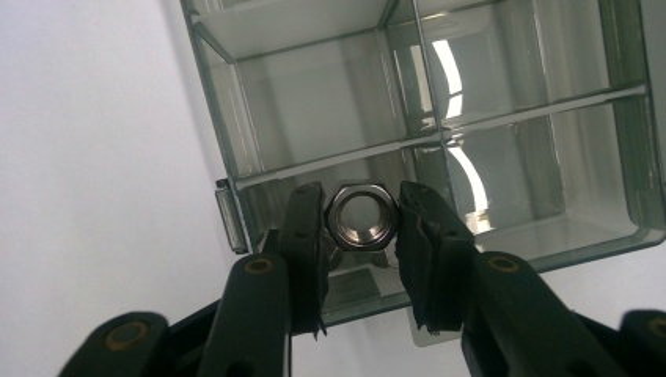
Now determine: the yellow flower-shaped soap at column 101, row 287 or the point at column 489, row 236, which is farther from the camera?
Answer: can't see any yellow flower-shaped soap
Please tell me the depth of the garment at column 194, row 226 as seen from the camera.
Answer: garment not found
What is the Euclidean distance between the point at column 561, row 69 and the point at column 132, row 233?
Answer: 7.5in
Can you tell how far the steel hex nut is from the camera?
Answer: 3.5in
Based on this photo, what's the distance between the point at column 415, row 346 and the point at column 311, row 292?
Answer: 4.1in
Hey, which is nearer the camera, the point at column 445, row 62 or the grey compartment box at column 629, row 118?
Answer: the grey compartment box at column 629, row 118
